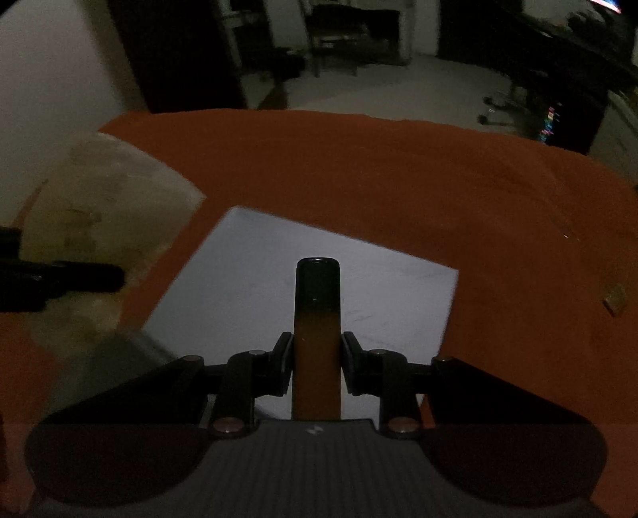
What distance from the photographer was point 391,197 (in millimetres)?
518

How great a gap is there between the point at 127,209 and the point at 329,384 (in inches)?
7.32

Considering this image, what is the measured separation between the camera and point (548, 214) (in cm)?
45.0

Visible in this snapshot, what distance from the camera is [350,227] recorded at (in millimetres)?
490

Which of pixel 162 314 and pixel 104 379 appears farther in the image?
pixel 162 314

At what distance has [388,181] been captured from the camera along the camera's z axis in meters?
0.543

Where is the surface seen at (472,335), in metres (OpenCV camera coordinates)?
(0.205, 0.083, 0.362)

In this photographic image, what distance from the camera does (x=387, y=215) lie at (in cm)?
49.5

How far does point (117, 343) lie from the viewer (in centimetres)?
30.8

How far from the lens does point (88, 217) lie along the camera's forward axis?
0.168 metres

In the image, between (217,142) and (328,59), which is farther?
(328,59)

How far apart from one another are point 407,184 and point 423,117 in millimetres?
1391

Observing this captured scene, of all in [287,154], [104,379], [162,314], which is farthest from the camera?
[287,154]

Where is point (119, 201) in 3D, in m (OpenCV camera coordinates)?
(-0.147, -0.052, 0.180)

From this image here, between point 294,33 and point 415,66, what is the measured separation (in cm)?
109.5

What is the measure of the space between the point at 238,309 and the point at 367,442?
1.181 ft

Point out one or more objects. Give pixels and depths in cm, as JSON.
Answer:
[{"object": "bag", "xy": [99, 215], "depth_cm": 17.4}, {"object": "dark cap", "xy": [318, 284], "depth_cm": 14.7}]

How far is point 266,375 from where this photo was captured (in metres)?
0.094
